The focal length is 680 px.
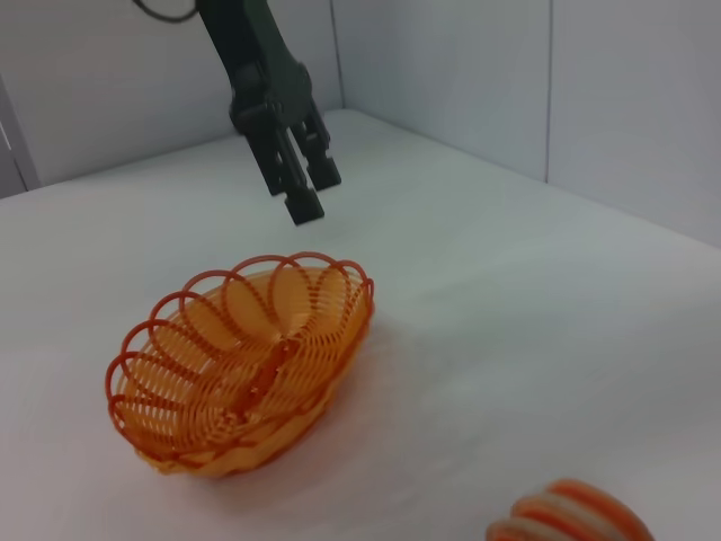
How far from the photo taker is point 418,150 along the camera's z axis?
75.0 cm

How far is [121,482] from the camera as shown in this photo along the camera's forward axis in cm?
35.5

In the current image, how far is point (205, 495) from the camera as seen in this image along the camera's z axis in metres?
0.339

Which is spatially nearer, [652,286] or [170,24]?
[652,286]

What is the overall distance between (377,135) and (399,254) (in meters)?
0.315

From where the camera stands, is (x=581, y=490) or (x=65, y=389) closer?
(x=581, y=490)

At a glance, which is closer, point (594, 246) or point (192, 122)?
point (594, 246)

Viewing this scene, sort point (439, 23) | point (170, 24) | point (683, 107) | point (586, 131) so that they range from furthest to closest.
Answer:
point (170, 24) → point (439, 23) → point (586, 131) → point (683, 107)

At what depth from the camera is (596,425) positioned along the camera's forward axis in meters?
0.349

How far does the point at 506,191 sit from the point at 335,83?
387 millimetres

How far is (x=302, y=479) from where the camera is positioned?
1.118 ft

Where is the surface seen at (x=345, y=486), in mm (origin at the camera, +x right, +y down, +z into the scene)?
(-11, 104, 333)

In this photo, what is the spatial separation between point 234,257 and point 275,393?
213mm

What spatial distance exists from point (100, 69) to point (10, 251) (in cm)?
25.2

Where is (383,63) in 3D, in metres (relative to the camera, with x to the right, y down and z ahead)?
(0.018, -0.246, 0.806)

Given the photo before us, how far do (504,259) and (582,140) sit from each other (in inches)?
5.35

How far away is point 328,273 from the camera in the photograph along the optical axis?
1.430 feet

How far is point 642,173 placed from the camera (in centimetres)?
52.3

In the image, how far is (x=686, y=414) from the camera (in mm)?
349

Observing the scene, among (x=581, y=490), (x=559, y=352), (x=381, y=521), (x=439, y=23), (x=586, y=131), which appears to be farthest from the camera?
(x=439, y=23)

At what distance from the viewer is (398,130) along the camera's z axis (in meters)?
0.824

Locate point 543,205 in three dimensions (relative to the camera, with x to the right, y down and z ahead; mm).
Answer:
(151, -57, 587)

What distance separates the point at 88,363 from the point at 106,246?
19.2 centimetres
